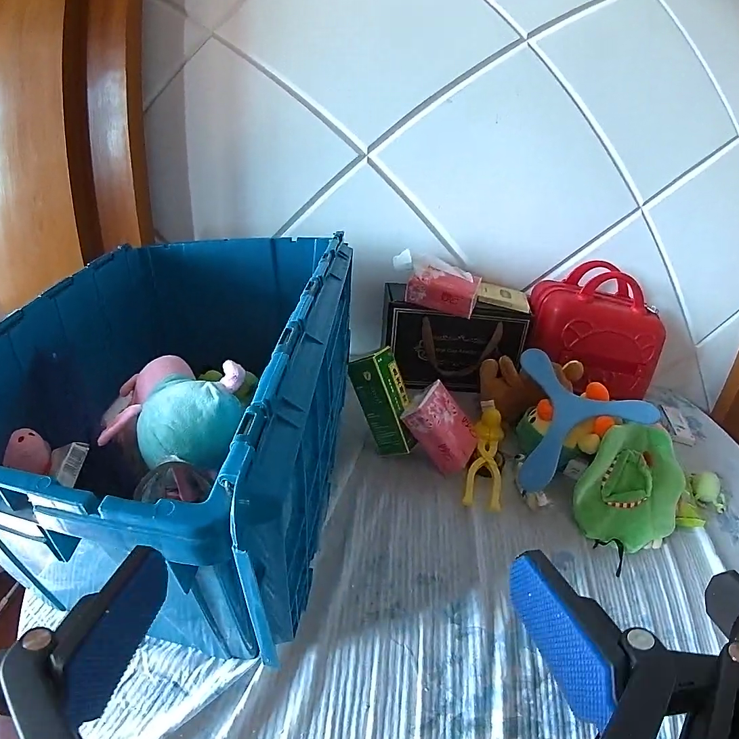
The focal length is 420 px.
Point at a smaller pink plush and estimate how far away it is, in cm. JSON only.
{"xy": [25, 454], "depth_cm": 34.5}
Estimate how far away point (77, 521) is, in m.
0.206
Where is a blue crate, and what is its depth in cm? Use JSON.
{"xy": [48, 372], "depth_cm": 45.8}
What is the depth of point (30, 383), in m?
0.426
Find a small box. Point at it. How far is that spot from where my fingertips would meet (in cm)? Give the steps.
Where the fingertips would meet: at (334, 537), depth ≈ 13.1 cm
Small box: at (375, 374), depth ≈ 59.9 cm
Forward = object depth − fingertip depth = 59.9 − 13.1 = 46.8 cm
Right of the fingertips ≈ 5.9 cm
Down from the fingertips ≈ -11.2 cm
Straight-line distance = √(forward² + right² + down²) = √(46.8² + 5.9² + (-11.2)²) = 48.5 cm
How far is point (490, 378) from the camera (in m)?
0.696
